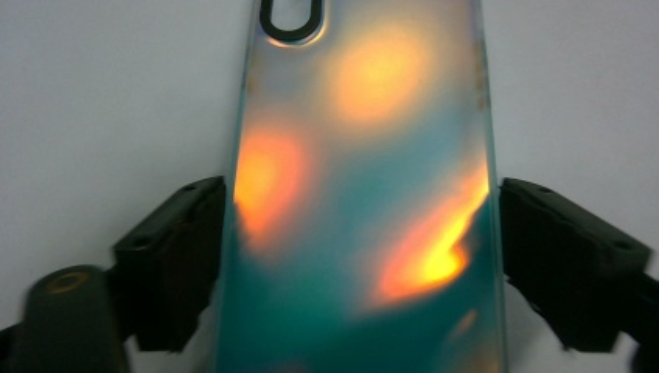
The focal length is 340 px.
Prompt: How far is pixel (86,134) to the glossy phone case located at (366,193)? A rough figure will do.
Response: about 9 centimetres

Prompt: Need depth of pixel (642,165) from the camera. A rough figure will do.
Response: about 11 centimetres

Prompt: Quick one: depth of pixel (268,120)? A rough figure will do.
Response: about 9 centimetres

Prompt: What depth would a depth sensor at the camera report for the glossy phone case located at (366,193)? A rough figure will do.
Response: about 9 centimetres

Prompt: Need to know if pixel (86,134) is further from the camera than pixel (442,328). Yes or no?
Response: yes

